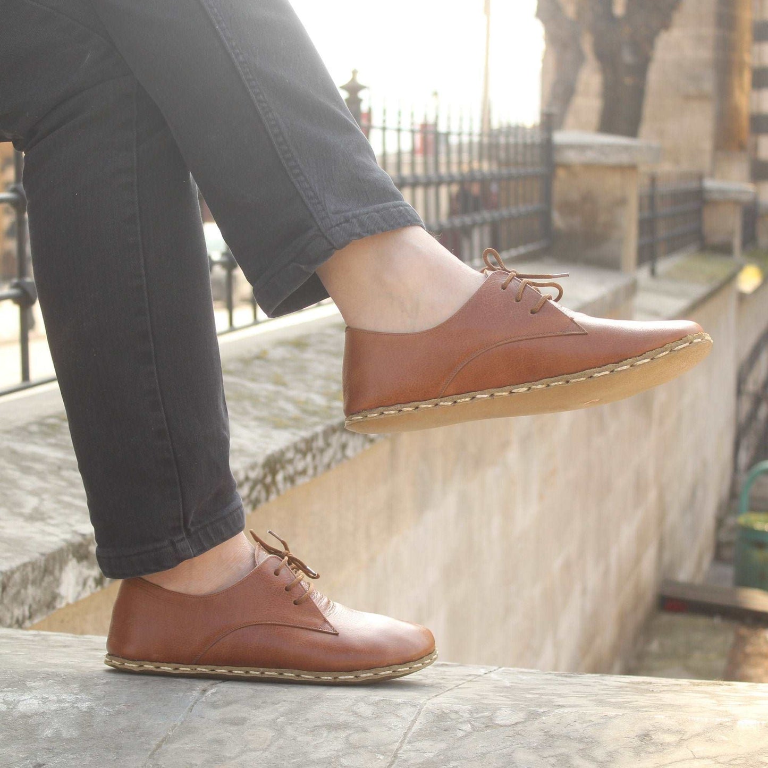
Q: Okay, and how long is the brown leather shoe near (507, 359) in mm? Leave out the unit.
A: 264
Q: Okay, and how long is the tan rubber sole near (541, 391) in mm? Leave out the unit.
A: 266
Q: Camera distance of the brown leather shoe near (507, 359) in mm? Leave out the unit.
A: 1157
